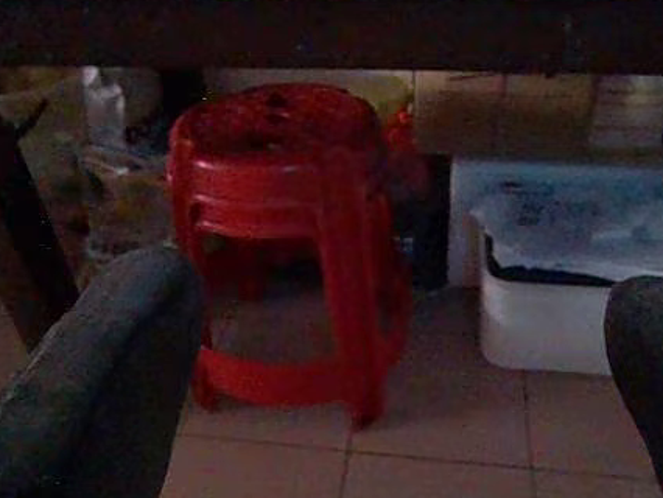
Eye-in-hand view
Question: How far back from the lens is point (495, 419) in inches?
Answer: 39.5 inches

Question: Given 6.3 inches, is point (660, 430) nearer the camera than that? Reply YES or NO.
Answer: YES

Question: From the camera's viewpoint, is point (346, 330) closer in than point (554, 193)? Reply YES or NO.
Answer: YES

Question: What's the depth to point (477, 335) in inches?
Answer: 45.3 inches

Question: How far back from the lens is point (42, 399) in inches?
Answer: 2.6 inches

Question: Distance of point (173, 154) from the lens in inches?
Answer: 33.3 inches

